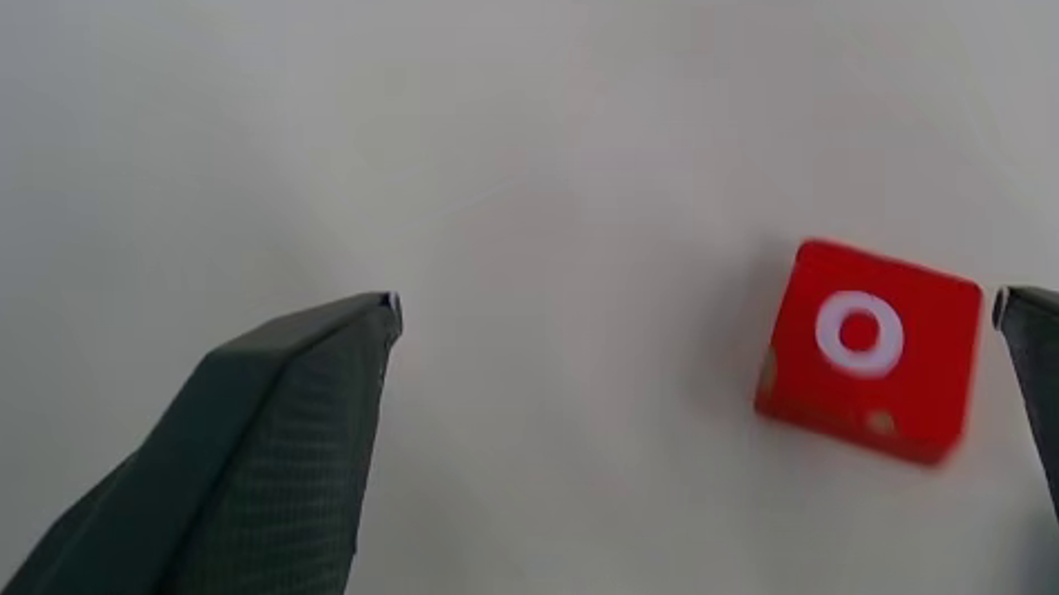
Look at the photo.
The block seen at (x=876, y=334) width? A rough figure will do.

33 millimetres

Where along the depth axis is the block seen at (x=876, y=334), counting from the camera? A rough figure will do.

149 millimetres

